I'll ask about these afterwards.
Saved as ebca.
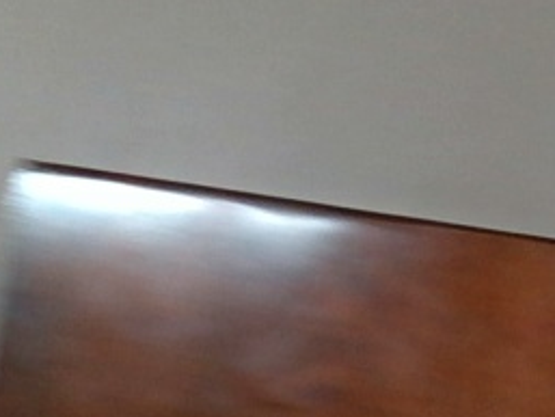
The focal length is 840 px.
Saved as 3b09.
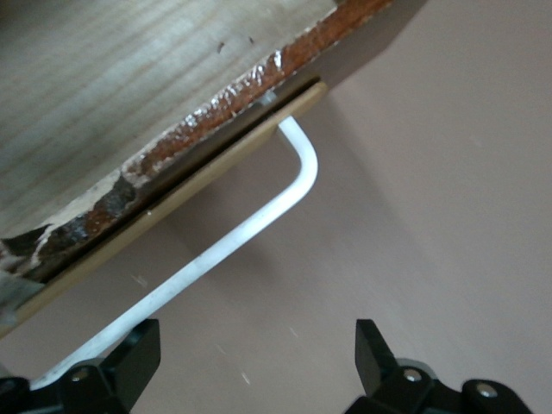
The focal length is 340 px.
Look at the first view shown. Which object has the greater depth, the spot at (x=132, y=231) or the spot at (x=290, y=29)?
spot at (x=290, y=29)
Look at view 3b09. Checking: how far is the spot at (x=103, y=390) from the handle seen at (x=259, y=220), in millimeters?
80
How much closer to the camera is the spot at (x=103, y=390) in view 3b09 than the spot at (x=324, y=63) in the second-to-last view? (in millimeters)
455
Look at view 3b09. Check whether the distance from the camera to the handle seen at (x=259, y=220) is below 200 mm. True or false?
True
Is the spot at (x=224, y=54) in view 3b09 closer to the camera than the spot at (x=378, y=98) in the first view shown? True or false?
True
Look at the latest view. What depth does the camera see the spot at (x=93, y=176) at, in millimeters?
180
